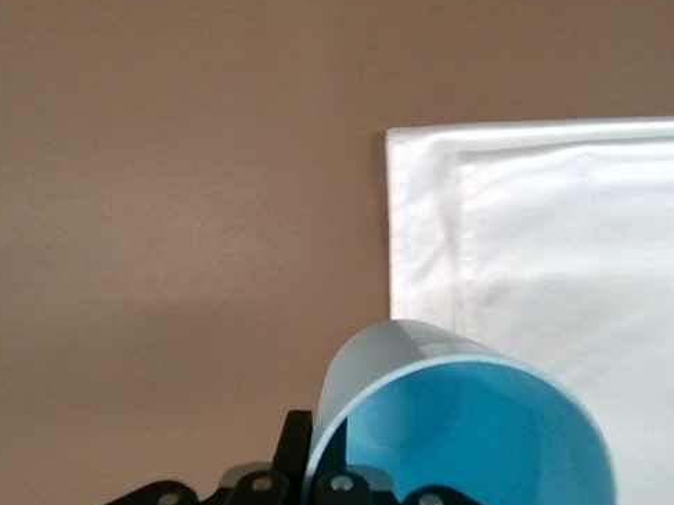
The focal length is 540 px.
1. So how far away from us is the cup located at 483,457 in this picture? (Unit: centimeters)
18.9
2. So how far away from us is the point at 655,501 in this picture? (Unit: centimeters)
34.5
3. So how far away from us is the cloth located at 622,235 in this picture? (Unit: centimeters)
33.8
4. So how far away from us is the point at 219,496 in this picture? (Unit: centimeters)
12.1
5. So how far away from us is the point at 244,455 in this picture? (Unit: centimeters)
35.5
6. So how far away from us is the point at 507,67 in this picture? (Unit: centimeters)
34.1
